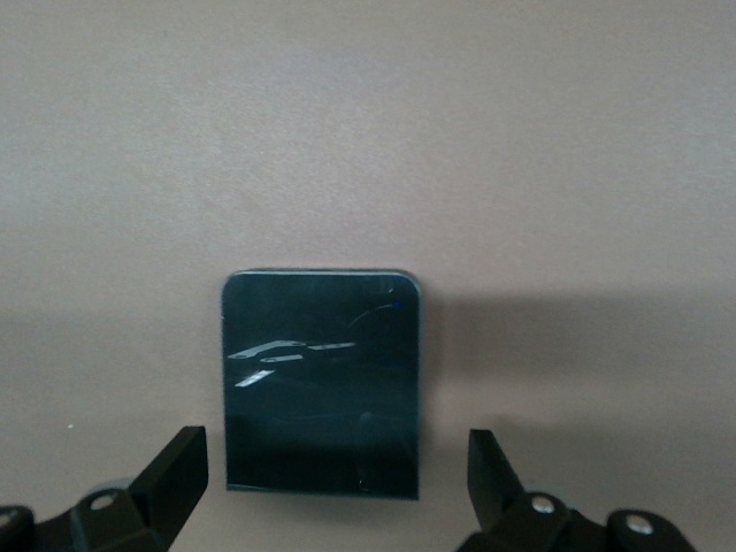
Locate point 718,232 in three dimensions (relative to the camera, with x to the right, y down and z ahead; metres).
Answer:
(0.125, -0.016, 0.159)

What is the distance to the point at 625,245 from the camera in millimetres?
162

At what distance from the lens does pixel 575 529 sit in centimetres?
10.1

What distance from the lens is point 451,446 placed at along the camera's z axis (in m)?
0.172

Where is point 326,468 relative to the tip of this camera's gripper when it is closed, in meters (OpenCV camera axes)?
(-0.006, 0.010, -0.002)

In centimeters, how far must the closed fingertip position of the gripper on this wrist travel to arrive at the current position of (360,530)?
4.4

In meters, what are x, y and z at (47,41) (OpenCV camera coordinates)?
(-0.130, -0.095, 0.177)

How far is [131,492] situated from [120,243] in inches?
4.11

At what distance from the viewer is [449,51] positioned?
16.4cm

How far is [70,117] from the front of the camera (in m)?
0.178

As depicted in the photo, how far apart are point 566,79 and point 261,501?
0.659 feet

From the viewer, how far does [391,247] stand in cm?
16.9

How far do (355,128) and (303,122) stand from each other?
2.1 centimetres

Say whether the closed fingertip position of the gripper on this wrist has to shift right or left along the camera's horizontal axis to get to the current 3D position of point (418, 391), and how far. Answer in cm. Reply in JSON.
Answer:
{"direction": "right", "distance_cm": 2.8}

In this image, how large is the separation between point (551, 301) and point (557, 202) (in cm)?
3.7

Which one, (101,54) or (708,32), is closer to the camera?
(708,32)

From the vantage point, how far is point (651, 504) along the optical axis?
0.544 feet

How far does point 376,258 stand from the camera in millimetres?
170

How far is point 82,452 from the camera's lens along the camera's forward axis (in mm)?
186

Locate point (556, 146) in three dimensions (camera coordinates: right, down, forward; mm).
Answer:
(68, -48, 162)

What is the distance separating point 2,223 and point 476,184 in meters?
0.193

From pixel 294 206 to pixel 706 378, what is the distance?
166mm

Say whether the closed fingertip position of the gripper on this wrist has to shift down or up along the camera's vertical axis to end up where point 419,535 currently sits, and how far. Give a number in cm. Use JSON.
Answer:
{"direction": "down", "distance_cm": 4.2}
